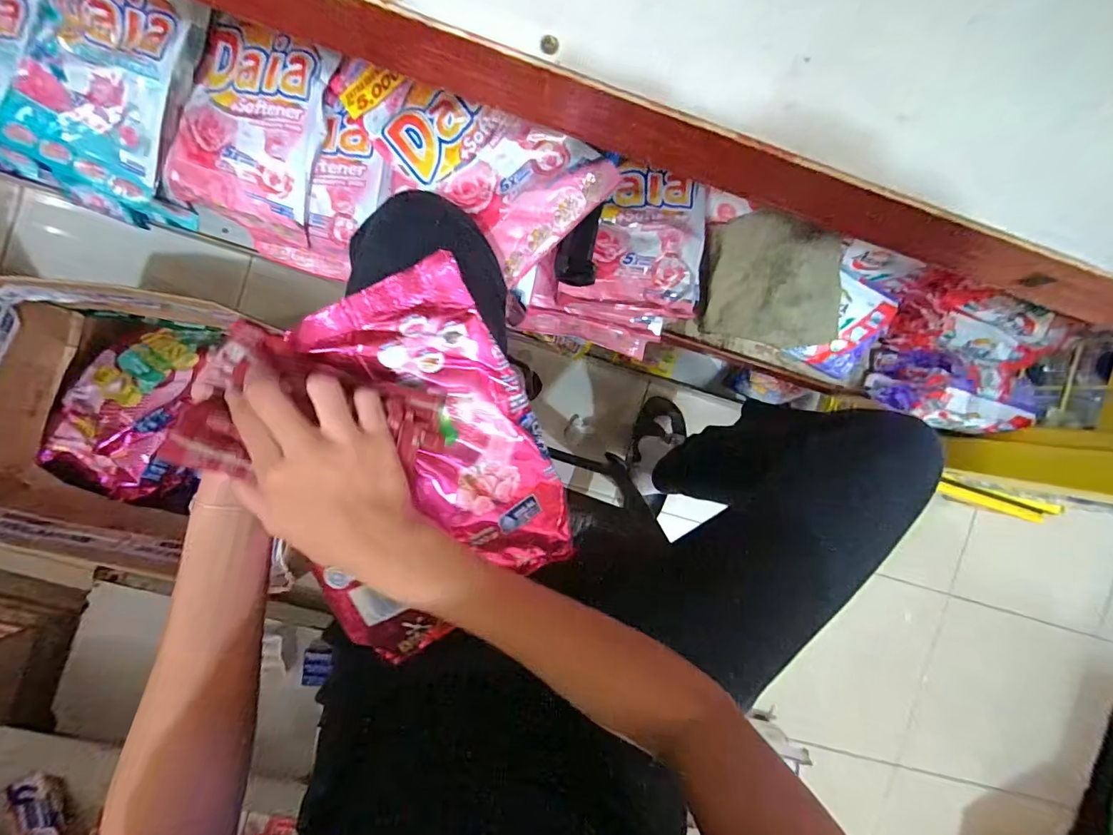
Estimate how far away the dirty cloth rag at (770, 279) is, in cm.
51.4
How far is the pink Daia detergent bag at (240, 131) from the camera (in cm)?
46.5
